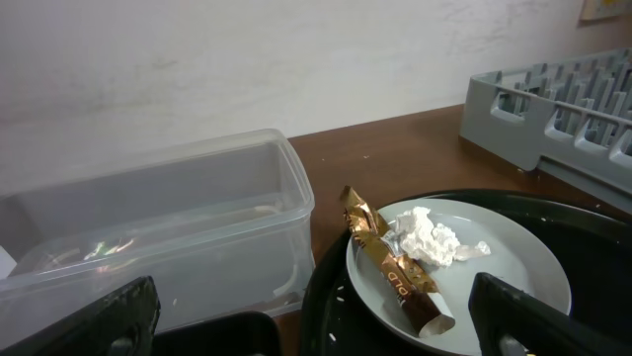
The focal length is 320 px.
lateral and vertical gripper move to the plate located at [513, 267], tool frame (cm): right by 19.0, down by 13.9
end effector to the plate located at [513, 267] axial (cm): 16.7
